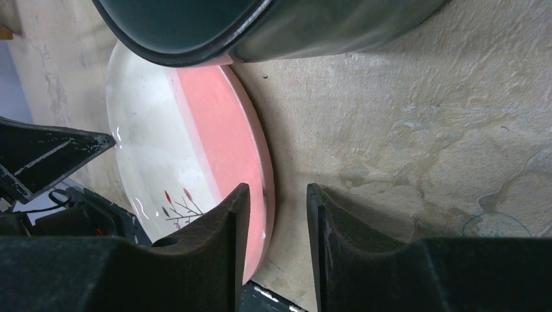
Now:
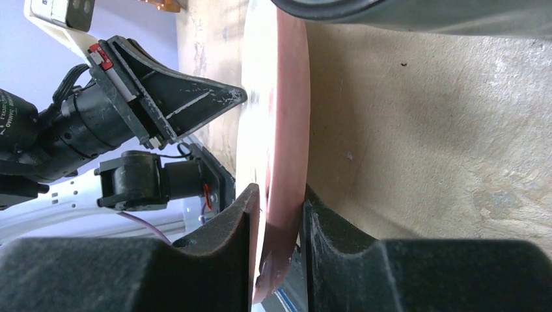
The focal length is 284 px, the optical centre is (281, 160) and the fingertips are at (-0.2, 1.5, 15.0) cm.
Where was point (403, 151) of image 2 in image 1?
[282, 149]
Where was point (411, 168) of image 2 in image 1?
[291, 162]
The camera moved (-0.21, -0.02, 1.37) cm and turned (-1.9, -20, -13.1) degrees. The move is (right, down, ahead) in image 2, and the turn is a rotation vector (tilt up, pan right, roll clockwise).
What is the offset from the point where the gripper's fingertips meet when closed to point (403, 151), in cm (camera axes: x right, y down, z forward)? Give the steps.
Match in image 1: (282, 149)
Lens distortion: small, but the point shifts too little to triangulate reliably
Estimated depth ≈ 13.7 cm
Right of the camera = (x - centre x) · depth / focal length = (403 - 281) · 13.7 / 284 = 5.9 cm
Down from the camera = (y - centre y) · depth / focal length = (151 - 160) · 13.7 / 284 = -0.4 cm
From the fingertips = (right, down, depth) - fingertips = (5.9, -0.4, 13.7) - (-0.2, 1.5, 15.0) = (6.1, -1.9, -1.3) cm
Would closing now pinch that exact spot? no
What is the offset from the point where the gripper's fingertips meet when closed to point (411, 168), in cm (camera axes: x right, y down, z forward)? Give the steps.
Match in image 1: (291, 162)
Lens distortion: small
With the camera's turn undone = (291, 162) rotated by (1.9, 20, 13.1) degrees = (395, 167)
Disparity in x = 395 - 411 = -16 px
Pixels from centre = 395 - 281 = 114 px
Depth = (focal length · move right - pixels from centre · move ahead) / disparity = (284 · (-0.21) - 114 · 1.37) / (-16) = (-59.64 - 156.18) / (-16) = -215.82 / (-16) = 13.5 cm
Right of the camera = (x - centre x) · depth / focal length = (411 - 281) · 13.5 / 284 = 6.2 cm
Down from the camera = (y - centre y) · depth / focal length = (168 - 160) · 13.5 / 284 = 0.4 cm
From the fingertips = (right, down, depth) - fingertips = (6.2, 0.4, 13.5) - (-0.2, 1.5, 15.0) = (6.4, -1.1, -1.5) cm
Would closing now pinch that exact spot? no
